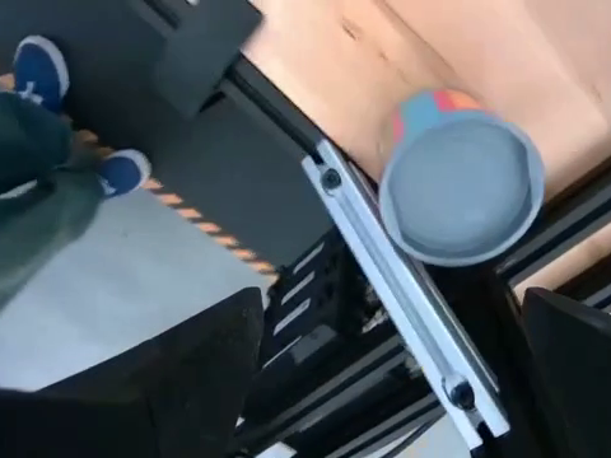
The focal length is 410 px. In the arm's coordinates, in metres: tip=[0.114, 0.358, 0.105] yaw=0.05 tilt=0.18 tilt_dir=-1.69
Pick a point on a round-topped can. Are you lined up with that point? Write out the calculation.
Round-topped can: pixel (461, 185)
Where the gripper would land: (393, 195)
Gap right in the image ≈ 0.026 m
Gap up in the image ≈ 0.005 m
Image right, in the arm's axes = (cos(yaw), sin(yaw)) = (cos(0.05), sin(0.05)) = (0.999, 0.050)
Image up, in the arm's axes = (-sin(yaw), cos(yaw)) = (-0.050, 0.999)
Move = gap right * image right + gap up * image up = 0.026 * (0.999, 0.050) + 0.005 * (-0.050, 0.999) = (0.026, 0.006) m
New position = tip + move = (0.114, 0.358) + (0.026, 0.006) = (0.140, 0.364) m
Distance to move = sqrt(0.026^2 + 0.006^2) = 0.027 m
Lined up (within 0.02 m)? 0.027 >= 0.02, so no
